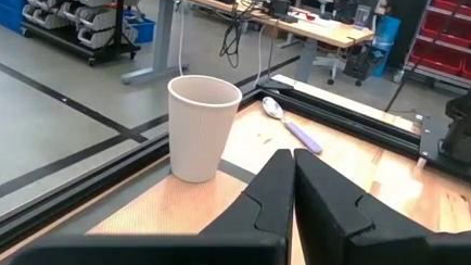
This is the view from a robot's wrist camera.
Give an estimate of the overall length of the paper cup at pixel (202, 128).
12.3 cm
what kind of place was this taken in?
it looks like a workshop or lab with desks, racks and a grey floor.
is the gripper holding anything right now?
no, the black gripper fingers look closed and aren't holding anything.
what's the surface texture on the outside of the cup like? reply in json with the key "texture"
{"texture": "fine vertical ridges"}
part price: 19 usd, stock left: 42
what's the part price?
19 usd
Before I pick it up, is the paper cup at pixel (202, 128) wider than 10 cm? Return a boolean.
False
